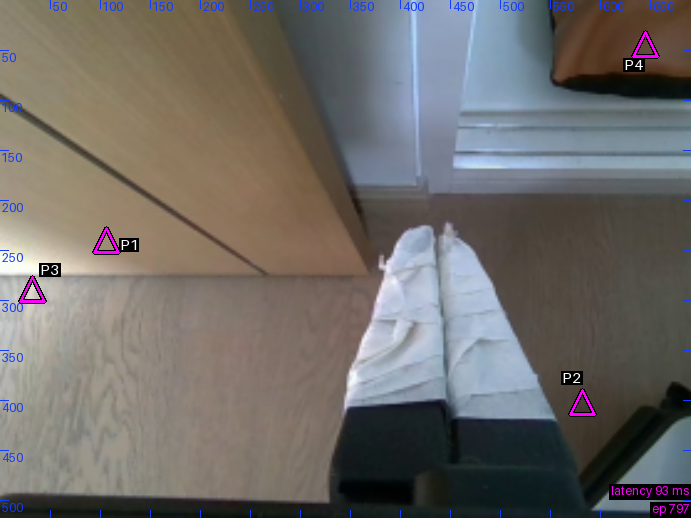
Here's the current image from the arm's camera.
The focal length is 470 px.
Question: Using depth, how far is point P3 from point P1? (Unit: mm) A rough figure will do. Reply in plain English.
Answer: Point P3 and point P1 are 319 mm apart.

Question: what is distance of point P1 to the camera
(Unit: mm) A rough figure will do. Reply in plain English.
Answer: The z-distance from the camera to point P1 is 569 mm.

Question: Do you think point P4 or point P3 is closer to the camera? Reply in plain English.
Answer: In the depth comparison of point P4 and point P3, the closer one is point P4.

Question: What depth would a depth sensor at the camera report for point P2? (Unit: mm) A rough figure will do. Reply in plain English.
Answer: In camera coordinates, point P2 has a depth of 630 mm.

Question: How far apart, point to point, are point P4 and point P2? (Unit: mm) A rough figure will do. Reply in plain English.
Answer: The distance separating point P4 and point P2 is roughly 485 mm.

